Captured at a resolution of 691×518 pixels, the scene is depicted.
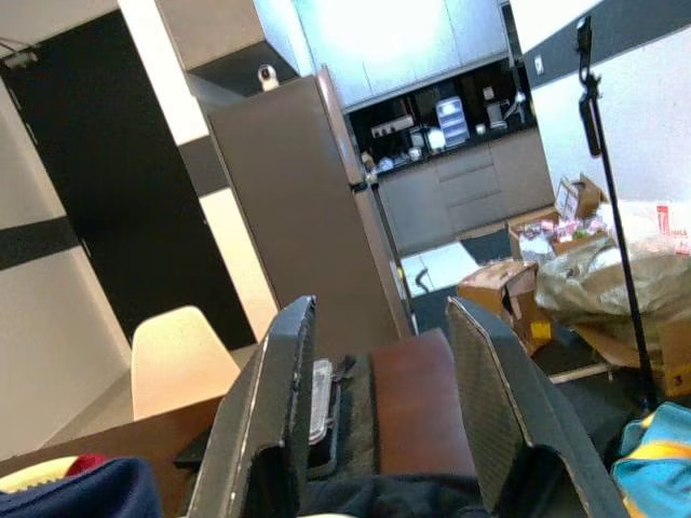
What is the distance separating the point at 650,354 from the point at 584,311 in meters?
0.21

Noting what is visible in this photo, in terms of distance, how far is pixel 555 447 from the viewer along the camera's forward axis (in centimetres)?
6.6

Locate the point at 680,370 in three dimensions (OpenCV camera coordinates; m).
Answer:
(0.971, 0.347, 1.254)

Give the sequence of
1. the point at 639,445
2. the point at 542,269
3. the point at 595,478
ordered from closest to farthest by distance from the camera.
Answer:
the point at 595,478, the point at 639,445, the point at 542,269

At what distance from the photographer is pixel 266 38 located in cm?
159.4

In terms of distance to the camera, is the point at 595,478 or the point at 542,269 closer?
the point at 595,478

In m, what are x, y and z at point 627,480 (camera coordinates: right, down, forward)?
(0.241, 0.197, 0.370)

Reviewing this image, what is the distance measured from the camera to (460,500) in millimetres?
282

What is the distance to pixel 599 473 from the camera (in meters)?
0.06

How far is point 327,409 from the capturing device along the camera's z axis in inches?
17.59

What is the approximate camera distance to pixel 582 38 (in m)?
0.94

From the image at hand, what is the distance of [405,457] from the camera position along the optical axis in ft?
1.36

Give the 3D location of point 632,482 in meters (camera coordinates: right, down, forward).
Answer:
(0.241, 0.196, 0.364)

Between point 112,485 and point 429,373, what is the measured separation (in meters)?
0.42

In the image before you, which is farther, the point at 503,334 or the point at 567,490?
the point at 503,334

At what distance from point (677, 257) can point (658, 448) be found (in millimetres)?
1155

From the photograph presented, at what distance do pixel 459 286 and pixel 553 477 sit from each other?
1.69 meters

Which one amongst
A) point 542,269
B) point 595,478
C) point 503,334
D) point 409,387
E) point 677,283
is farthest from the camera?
point 542,269

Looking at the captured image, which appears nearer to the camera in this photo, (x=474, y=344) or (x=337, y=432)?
(x=474, y=344)

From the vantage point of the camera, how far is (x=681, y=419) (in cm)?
40.5

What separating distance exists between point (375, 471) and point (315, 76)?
146.0cm

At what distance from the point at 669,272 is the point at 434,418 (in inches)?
46.30

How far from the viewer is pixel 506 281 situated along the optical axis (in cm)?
159.5
